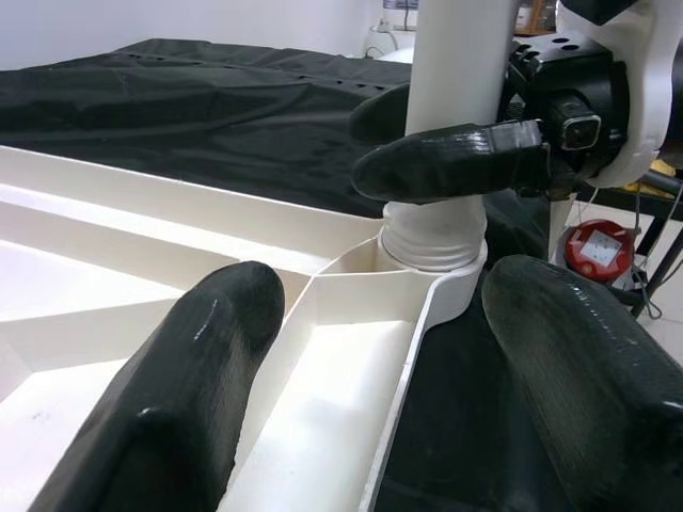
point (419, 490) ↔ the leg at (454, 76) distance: 14.6 cm
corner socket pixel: (433, 240)
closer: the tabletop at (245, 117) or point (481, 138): Point (481, 138)
